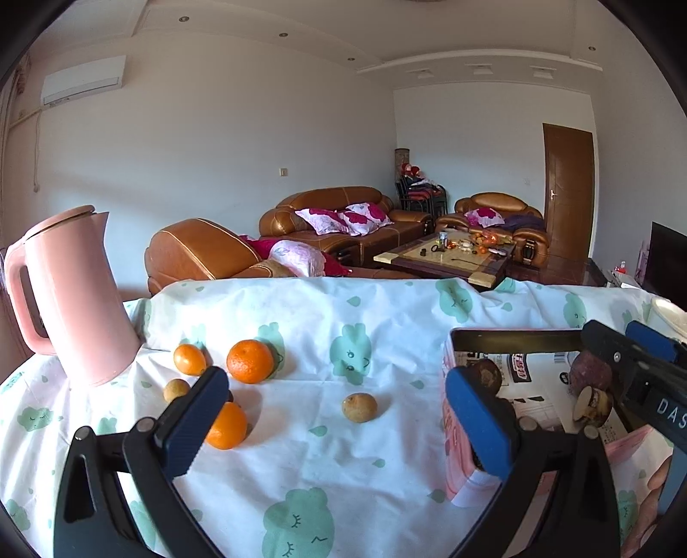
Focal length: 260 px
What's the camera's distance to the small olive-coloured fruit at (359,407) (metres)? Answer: 0.191 metres
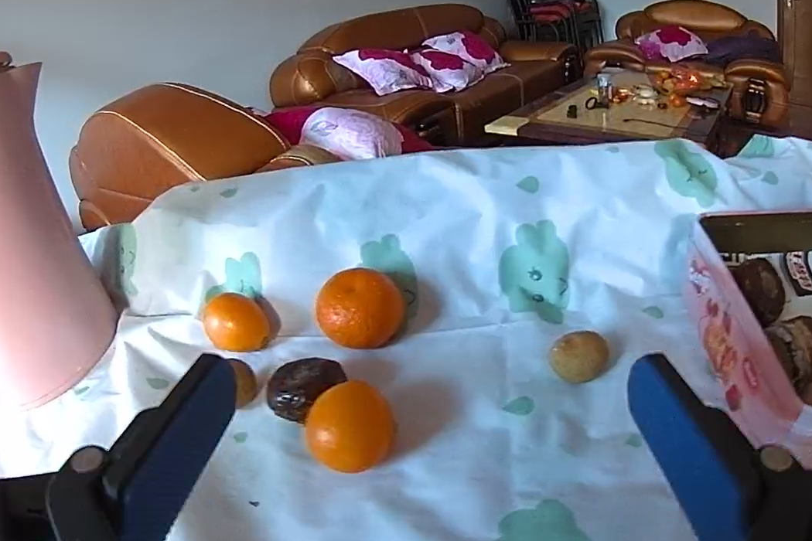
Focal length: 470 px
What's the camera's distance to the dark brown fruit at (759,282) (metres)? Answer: 0.205 metres
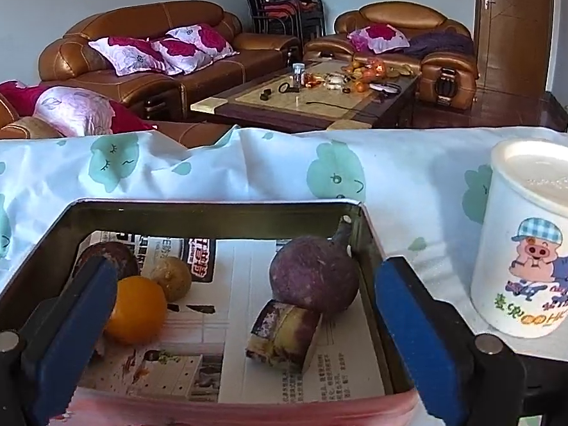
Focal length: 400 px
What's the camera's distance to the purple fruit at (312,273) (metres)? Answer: 0.195 metres
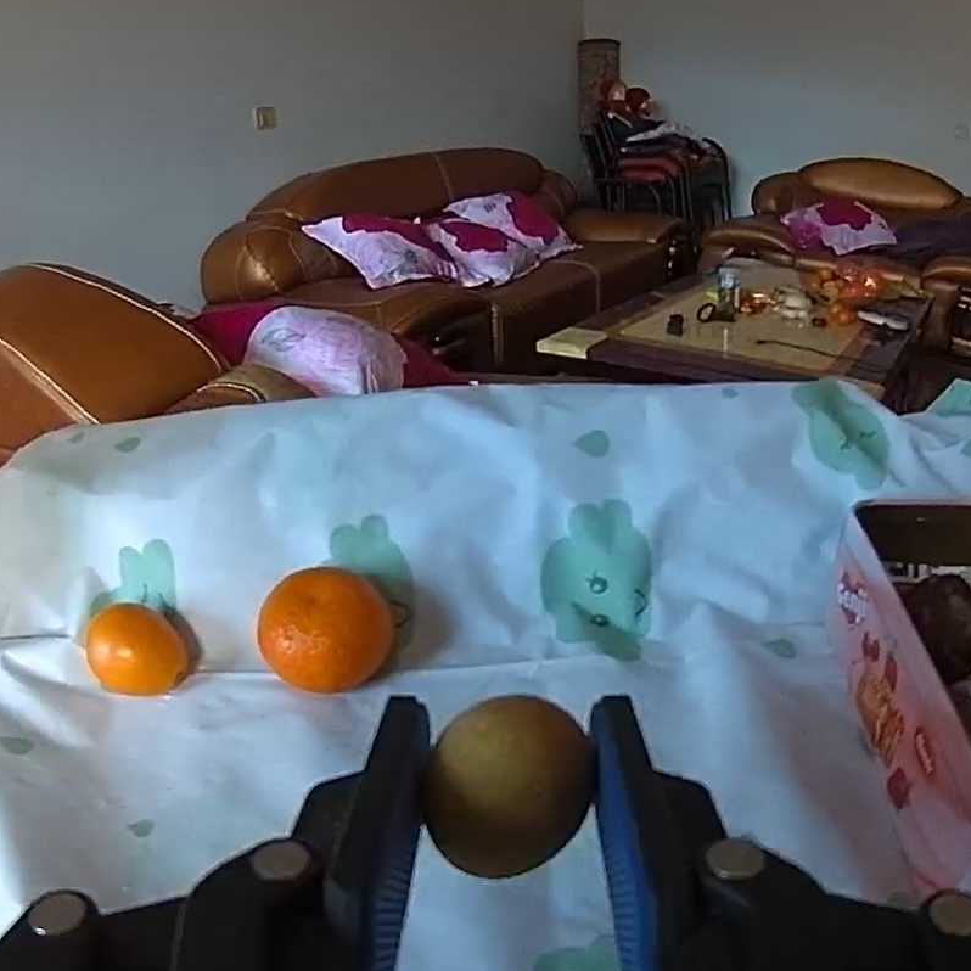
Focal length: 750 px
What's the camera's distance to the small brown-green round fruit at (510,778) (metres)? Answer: 0.103 metres
